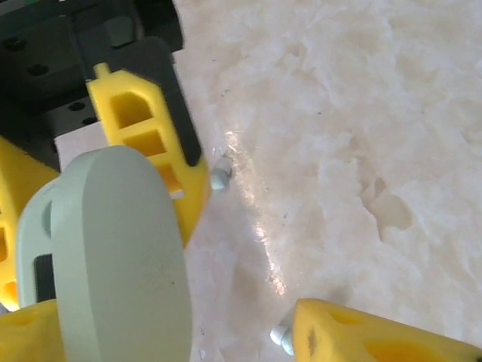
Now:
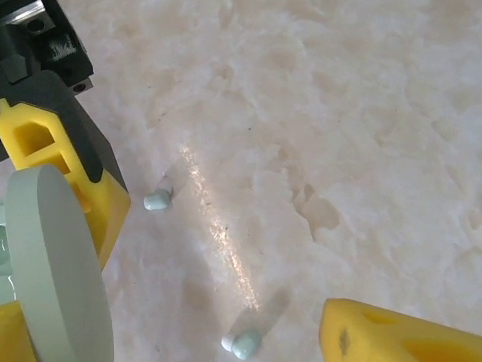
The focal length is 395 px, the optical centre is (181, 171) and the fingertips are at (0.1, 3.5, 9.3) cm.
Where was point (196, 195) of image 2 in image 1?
[255, 178]
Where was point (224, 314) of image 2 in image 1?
[276, 306]
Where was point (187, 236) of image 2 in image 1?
[242, 220]
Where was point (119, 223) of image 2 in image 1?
[202, 208]
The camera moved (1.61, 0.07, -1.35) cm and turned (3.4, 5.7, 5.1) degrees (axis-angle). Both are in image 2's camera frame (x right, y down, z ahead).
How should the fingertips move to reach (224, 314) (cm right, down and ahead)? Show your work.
In image 1: (276, 306)
Lens distortion: small
With the camera's turn undone = (276, 306) rotated by (-3.4, -5.7, -5.1) degrees = (249, 322)
Shift in x = 249 - 224 = 25 px
Pixels from centre = 249 - 181 = 68 px
Depth = (focal length * move right - pixels from centre * move ahead) / shift = (395 * 1.61 - 68 * (-1.35)) / 25 = (635.95 - (-91.8)) / 25 = 727.75 / 25 = 29.1 cm
Right of the camera = (x - centre x) * depth / focal length = (224 - 181) * 29.1 / 395 = 3.2 cm
Down from the camera = (y - centre y) * depth / focal length = (314 - 171) * 29.1 / 395 = 10.5 cm
From the fingertips = (right, down, depth) - fingertips = (3.2, 10.5, 29.1) - (0.1, 3.5, 9.3) = (3.1, 7.0, 19.8) cm
Between the fingers? no
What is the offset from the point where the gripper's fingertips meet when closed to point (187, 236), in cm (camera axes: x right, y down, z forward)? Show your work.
In image 1: (242, 220)
Lens distortion: small
With the camera's turn undone = (242, 220) rotated by (-3.4, -5.7, -5.1) degrees = (208, 239)
Shift in x = 208 - 187 = 21 px
Pixels from centre = 208 - 181 = 27 px
Depth = (focal length * move right - pixels from centre * move ahead) / shift = (395 * 1.61 - 27 * (-1.35)) / 21 = (635.95 - (-36.45)) / 21 = 672.4 / 21 = 32.0 cm
Right of the camera = (x - centre x) * depth / focal length = (187 - 181) * 32.0 / 395 = 0.5 cm
Down from the camera = (y - centre y) * depth / focal length = (236 - 171) * 32.0 / 395 = 5.3 cm
From the fingertips = (right, down, depth) - fingertips = (0.5, 5.3, 32.0) - (0.1, 3.5, 9.3) = (0.4, 1.8, 22.7) cm
Between the fingers? no
